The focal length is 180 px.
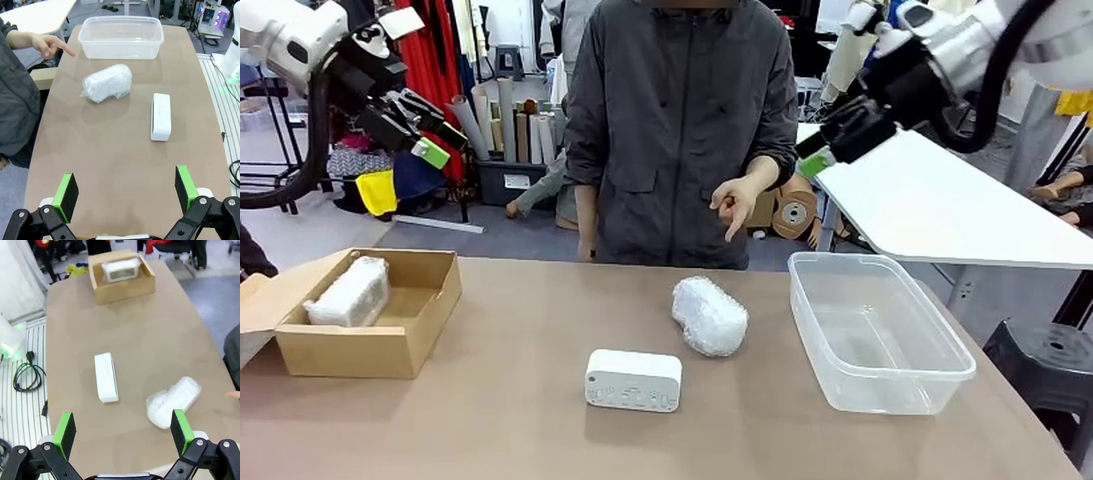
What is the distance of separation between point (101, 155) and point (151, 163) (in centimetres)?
14.1

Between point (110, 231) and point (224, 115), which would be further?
point (224, 115)

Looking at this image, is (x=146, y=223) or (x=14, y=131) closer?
(x=146, y=223)

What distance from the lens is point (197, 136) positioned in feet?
1.74

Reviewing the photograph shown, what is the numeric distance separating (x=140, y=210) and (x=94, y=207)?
0.12 metres

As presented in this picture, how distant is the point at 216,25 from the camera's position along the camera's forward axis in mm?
2266

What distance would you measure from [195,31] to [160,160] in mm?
2534

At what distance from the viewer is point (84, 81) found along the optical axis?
1.830ft

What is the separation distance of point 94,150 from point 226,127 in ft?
1.84

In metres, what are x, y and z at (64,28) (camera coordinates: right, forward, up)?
(-0.575, 1.648, 0.942)

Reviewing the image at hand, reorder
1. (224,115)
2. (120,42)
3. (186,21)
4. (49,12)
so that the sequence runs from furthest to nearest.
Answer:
(186,21) > (49,12) > (224,115) > (120,42)

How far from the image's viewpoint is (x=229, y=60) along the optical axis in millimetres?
789

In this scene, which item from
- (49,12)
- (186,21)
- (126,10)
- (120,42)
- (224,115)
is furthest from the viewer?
(186,21)

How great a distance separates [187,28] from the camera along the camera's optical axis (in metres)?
2.29

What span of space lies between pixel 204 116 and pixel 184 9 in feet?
8.21

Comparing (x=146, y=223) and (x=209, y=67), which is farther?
(x=209, y=67)

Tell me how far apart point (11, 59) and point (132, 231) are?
2.080 ft

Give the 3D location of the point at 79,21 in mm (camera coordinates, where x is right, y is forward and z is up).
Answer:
(-660, 2583, 1587)

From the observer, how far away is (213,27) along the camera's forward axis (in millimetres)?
2289

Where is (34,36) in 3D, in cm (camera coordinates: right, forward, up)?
(-27.3, 49.3, 26.7)

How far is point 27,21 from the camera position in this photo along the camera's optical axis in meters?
0.97

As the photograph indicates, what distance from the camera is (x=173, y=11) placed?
7.637 feet

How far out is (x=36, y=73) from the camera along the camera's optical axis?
163.5 cm
